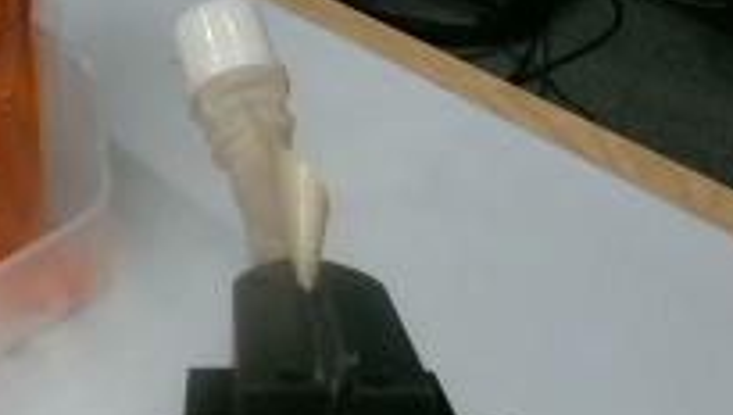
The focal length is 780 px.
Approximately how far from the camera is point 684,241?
35.7 cm

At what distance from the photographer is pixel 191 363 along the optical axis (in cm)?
28.4

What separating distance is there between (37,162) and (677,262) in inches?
10.36

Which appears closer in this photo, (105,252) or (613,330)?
(105,252)

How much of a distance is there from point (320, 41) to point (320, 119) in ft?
0.24

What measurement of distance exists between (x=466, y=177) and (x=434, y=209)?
2.8cm

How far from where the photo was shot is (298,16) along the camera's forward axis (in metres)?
0.48

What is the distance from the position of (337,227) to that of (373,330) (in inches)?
9.92

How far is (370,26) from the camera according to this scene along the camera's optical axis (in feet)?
1.65

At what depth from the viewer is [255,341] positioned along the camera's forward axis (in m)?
0.09

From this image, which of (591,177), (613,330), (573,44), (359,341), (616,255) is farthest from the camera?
(573,44)

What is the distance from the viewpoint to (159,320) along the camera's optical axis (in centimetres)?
29.9

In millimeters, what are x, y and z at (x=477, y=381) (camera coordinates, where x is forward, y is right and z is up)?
(293, 40, -64)

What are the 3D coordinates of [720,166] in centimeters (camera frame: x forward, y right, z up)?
(142.7, 57.5, 6.1)

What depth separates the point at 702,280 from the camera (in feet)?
1.12

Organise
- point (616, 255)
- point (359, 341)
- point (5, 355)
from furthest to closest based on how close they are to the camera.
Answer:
point (616, 255), point (5, 355), point (359, 341)

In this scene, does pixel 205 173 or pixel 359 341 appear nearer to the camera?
pixel 359 341

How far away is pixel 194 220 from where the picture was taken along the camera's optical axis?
1.126 feet

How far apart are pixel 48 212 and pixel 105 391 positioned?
0.271ft

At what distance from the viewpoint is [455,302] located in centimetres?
32.1

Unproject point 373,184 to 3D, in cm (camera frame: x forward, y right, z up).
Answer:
(37.0, 0.2, 1.0)

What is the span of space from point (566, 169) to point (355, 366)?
316mm

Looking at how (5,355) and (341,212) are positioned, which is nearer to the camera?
(5,355)
